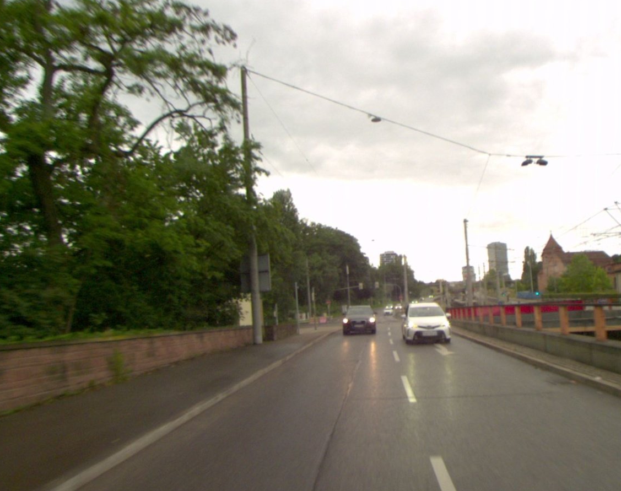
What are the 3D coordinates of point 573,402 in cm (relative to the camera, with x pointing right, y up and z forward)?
(501, -294, 859)

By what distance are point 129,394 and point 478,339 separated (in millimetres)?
15124

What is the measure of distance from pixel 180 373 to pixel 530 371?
30.3ft

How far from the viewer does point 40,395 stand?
8.82 m

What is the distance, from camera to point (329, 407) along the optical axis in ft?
27.0

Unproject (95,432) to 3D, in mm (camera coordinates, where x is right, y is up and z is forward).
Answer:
(-2857, -2581, 7096)

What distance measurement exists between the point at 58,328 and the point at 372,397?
21.9 feet

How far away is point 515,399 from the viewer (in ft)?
31.9

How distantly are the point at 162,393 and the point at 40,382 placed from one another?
2.14m

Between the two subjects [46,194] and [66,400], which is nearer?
[66,400]

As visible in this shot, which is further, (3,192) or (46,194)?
(46,194)

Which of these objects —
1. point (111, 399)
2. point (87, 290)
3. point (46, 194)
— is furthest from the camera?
point (87, 290)

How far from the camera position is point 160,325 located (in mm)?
16579

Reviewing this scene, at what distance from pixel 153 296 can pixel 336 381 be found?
9.00 m

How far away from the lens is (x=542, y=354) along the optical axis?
1218cm

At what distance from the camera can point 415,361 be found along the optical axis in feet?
58.4

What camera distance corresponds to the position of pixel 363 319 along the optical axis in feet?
86.7

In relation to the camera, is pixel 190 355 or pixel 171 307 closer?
pixel 190 355

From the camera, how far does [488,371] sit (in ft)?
45.8

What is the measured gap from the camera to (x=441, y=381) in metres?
12.9

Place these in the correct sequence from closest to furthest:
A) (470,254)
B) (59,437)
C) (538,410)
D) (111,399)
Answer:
(59,437) → (538,410) → (111,399) → (470,254)

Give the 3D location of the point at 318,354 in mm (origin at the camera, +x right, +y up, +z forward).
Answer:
(394, -3800, 17185)

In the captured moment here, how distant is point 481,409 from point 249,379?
204 inches
